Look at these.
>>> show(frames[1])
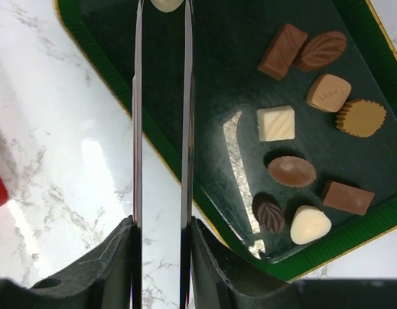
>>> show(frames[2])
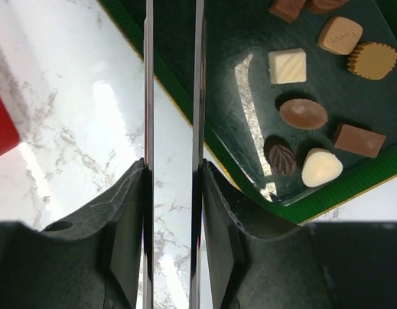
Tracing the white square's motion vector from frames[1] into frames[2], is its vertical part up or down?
Up
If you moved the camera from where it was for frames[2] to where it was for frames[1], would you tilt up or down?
Up
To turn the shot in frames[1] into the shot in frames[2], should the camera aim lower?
Yes
